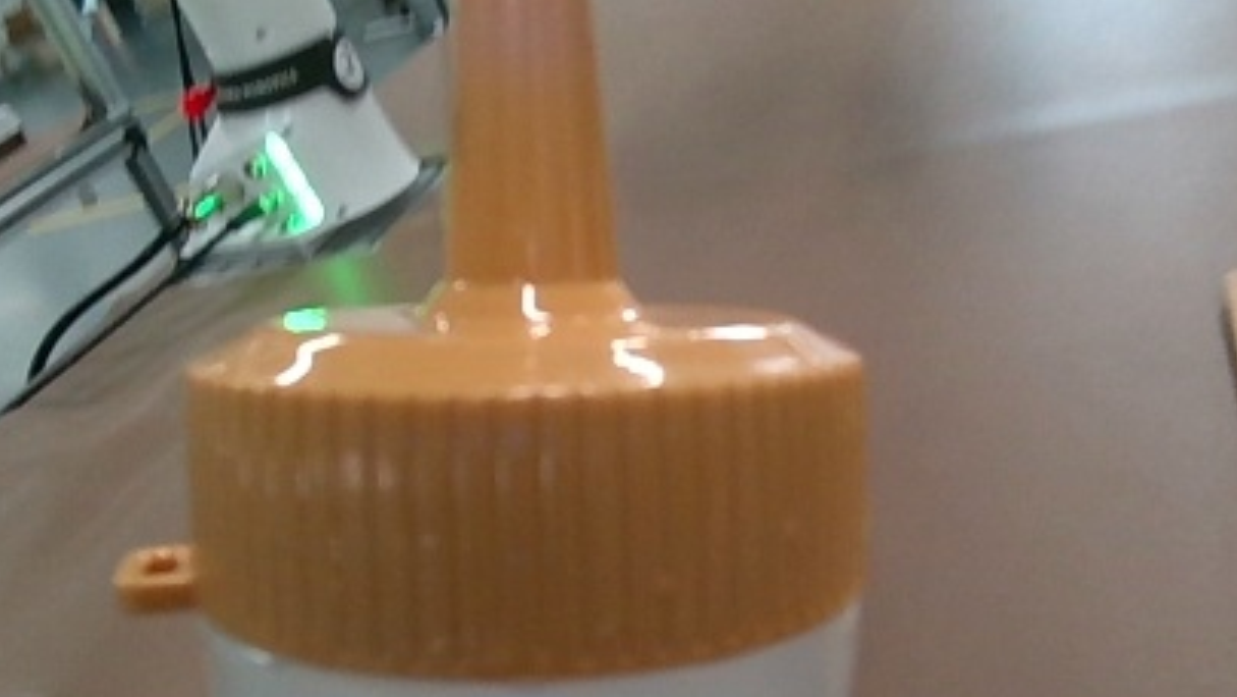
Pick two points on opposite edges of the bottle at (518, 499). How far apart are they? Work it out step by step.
Physical span ≈ 4.8 cm
Endpoints: (190, 499), (865, 499)
Span in pixels = 865 − 190 = 675 px
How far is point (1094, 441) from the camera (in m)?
0.507
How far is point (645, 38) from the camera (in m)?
1.266
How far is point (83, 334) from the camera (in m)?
0.990
